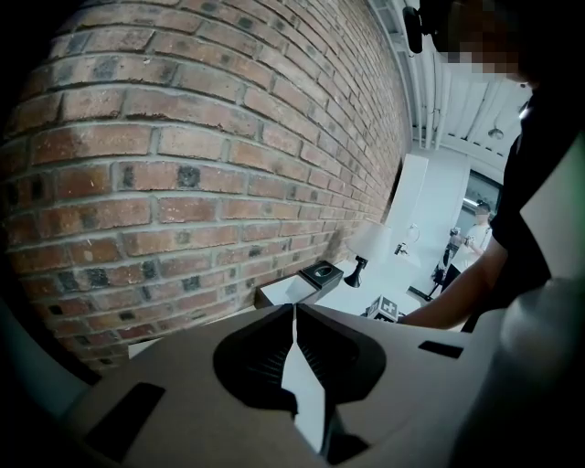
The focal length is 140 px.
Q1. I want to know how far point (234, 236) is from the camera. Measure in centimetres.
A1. 31.7 centimeters.

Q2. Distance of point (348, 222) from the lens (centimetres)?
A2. 79.1 centimeters.

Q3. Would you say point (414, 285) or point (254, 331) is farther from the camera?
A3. Point (414, 285).

